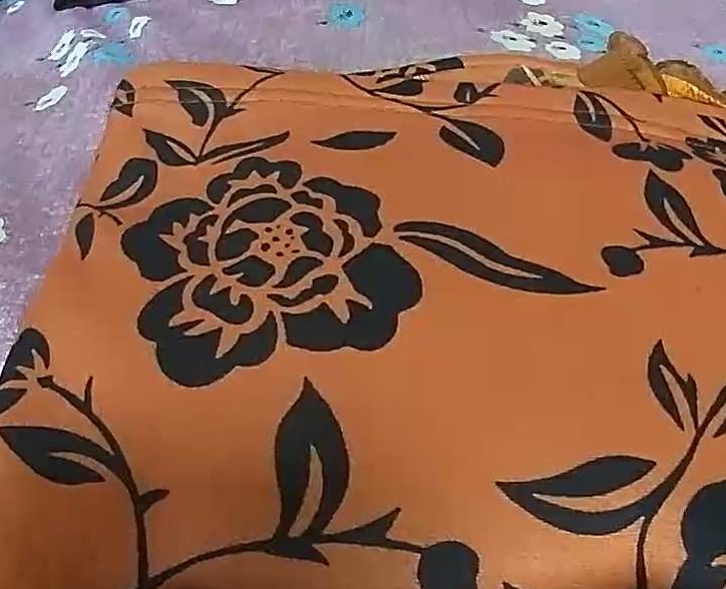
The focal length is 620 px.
In this picture, how far from the camera is the spot at column 563, row 363? Report lengths in inches.
5.1
For this image, determine the depth of the spot at column 529, row 461. Report lengths in inches.
4.5
What's the z-distance of the spot at column 380, row 39 from the camera? Report lengths in inches.
11.4
which one is more distant the spot at column 519, row 207 or the spot at column 163, row 404
spot at column 519, row 207
Camera distance of the spot at column 519, row 323? Report lengths in inches.
5.4
What distance is the spot at column 460, row 361 from the camera at? Report lengths in inches.
5.2
Please compute the straight-line distance between the spot at column 519, row 207 and the spot at column 519, row 323. Report lengths in inches.
1.7
